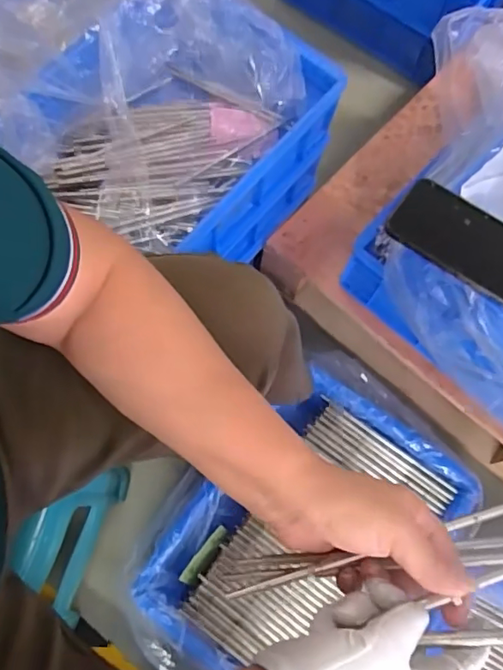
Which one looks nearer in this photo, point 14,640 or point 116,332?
point 116,332

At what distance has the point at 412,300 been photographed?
25.66 inches

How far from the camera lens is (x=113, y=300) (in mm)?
361

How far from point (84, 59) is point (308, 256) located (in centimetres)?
39.7

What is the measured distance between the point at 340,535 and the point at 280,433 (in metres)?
0.07

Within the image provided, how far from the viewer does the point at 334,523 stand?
12.89 inches

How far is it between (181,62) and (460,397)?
0.58m

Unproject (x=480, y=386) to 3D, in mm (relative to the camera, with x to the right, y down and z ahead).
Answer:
(246, 60, 618)

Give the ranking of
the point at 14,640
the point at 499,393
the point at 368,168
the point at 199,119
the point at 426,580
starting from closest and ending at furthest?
1. the point at 426,580
2. the point at 14,640
3. the point at 499,393
4. the point at 199,119
5. the point at 368,168

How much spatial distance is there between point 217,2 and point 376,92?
48.7 cm

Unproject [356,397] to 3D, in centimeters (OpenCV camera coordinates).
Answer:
(14.5, 9.3, 78.8)

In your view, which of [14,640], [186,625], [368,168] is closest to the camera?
[14,640]

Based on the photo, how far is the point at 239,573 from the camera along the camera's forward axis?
71.3 centimetres

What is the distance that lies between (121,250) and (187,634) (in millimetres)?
529

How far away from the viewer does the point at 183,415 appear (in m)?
0.35

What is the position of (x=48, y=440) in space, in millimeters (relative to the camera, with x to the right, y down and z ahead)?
(-167, 87, 430)

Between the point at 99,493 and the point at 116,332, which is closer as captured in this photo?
the point at 116,332

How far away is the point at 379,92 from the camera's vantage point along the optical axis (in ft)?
3.71

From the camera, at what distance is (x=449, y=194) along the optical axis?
0.58 m

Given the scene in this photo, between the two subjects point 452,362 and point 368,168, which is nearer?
point 452,362

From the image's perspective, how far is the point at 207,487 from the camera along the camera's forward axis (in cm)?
72.9

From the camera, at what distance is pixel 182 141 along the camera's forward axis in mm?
762

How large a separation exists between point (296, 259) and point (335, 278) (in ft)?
0.21
